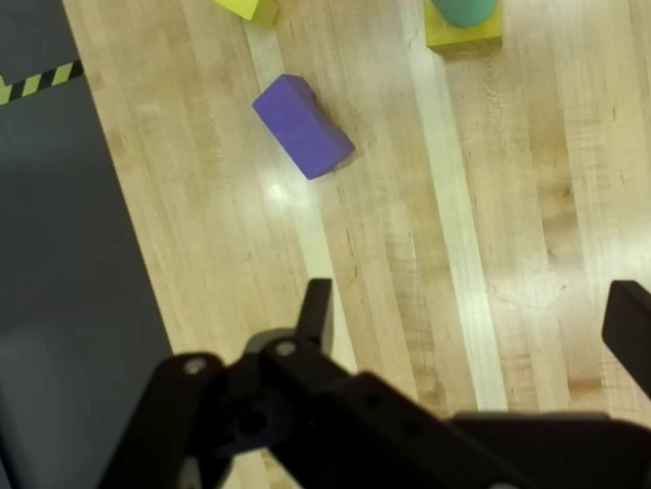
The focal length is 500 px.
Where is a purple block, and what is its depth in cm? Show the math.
Location: (303, 128)
Opposite edges: (270, 84), (335, 167)
Size in the image = sqrt((335 - 270)**2 + (167 - 84)**2) = 105 px
True size ~ 8.0 cm
Distance = focal length * true size / size in the image = 500 * 8.0 / 105 = 38.1 cm
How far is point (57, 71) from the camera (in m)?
1.65
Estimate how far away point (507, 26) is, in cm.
36.6
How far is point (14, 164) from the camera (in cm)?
182.3
